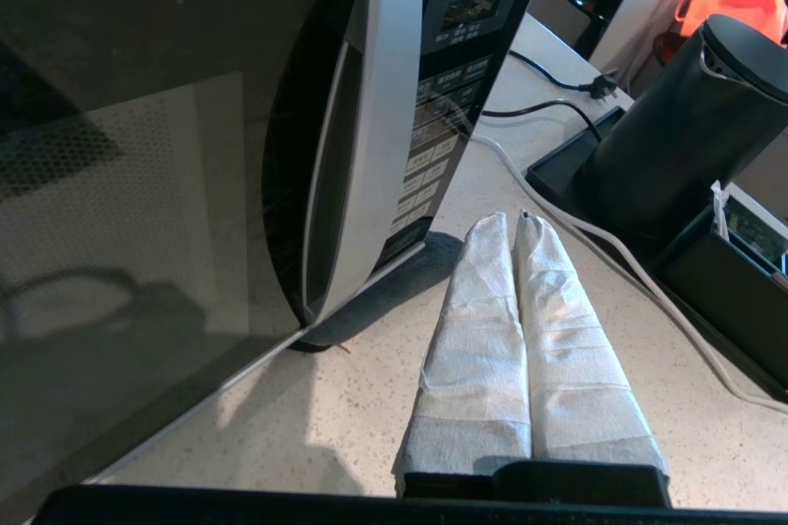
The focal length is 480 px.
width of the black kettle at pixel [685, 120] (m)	0.115
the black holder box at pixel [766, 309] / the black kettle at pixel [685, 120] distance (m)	0.188
